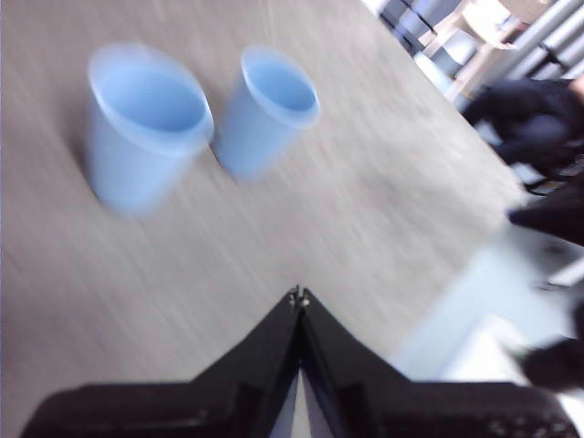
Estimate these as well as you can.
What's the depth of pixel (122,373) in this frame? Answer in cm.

30 cm

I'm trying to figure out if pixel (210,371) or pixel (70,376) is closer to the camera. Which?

pixel (210,371)

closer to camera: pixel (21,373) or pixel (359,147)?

pixel (21,373)

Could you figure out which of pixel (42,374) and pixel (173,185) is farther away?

pixel (173,185)

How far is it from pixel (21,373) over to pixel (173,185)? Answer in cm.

20 cm

